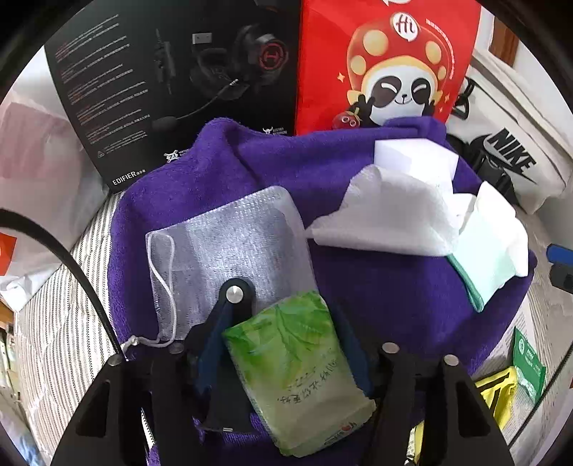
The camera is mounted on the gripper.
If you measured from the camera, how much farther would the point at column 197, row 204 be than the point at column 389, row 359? 8 cm
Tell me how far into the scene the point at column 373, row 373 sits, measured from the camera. 7 cm
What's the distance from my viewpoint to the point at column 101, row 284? 14 cm
